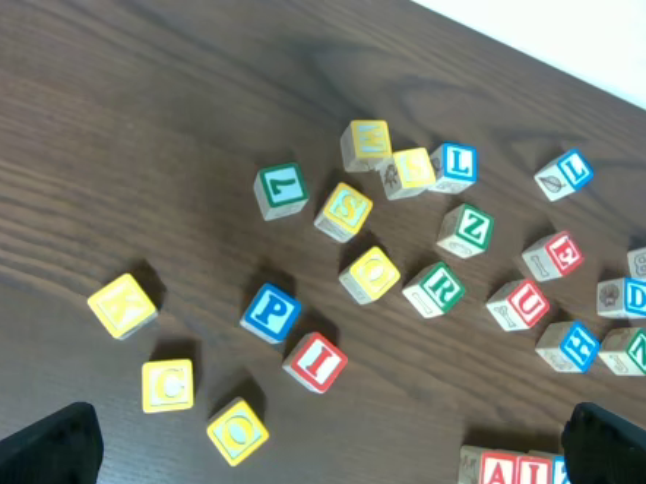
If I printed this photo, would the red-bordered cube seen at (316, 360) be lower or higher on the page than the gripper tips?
The red-bordered cube seen at (316, 360) is higher in the photo.
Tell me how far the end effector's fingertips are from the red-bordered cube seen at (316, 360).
8.9 inches in a straight line.
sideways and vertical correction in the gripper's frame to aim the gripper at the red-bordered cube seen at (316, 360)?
Move 0.3 inches left and 5.0 inches down.
